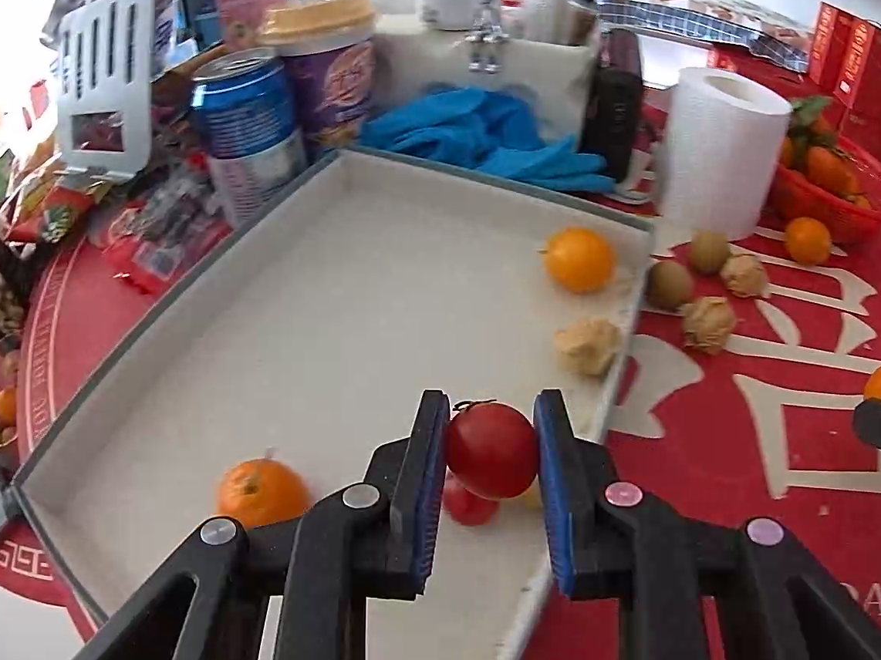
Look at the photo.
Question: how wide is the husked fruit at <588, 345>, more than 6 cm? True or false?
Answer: False

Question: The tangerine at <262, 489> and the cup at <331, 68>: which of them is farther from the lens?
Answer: The cup

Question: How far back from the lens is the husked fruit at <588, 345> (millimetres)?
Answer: Roughly 200 mm

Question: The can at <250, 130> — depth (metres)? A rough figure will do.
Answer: Roughly 0.23 m

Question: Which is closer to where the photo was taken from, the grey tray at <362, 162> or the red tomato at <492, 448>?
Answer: The red tomato

